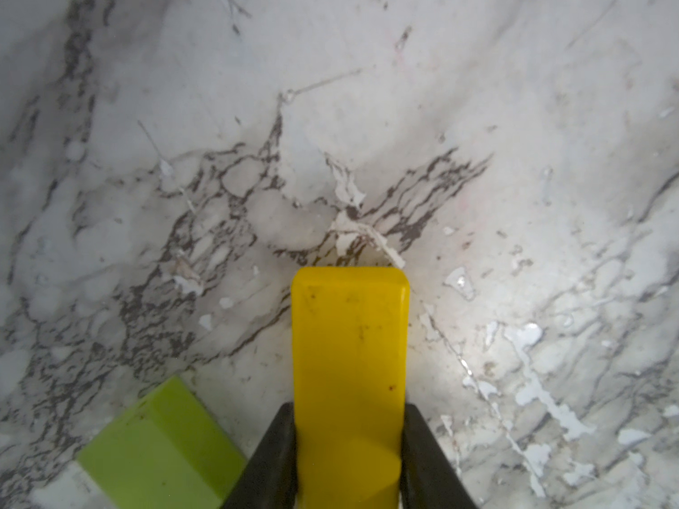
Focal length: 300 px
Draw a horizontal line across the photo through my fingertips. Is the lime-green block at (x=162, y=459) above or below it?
below
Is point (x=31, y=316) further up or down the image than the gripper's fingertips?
up
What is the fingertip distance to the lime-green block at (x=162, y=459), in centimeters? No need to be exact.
5 centimeters
